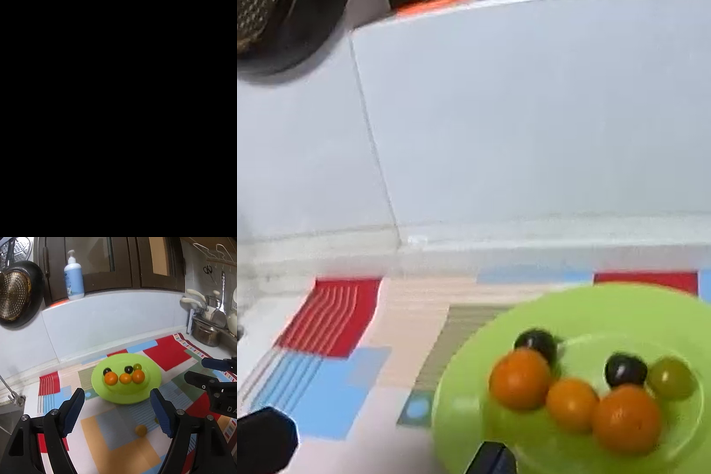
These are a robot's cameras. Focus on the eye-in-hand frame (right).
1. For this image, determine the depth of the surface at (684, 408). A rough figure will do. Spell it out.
Thirty centimetres.
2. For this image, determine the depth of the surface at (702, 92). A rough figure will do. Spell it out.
Thirty-six centimetres.
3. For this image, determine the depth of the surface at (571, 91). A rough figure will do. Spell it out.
Thirty-nine centimetres.
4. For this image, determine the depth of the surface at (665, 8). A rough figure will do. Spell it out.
Thirty-four centimetres.
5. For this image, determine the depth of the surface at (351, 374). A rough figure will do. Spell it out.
Forty-three centimetres.
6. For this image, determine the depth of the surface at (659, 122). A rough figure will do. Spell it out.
Thirty-eight centimetres.
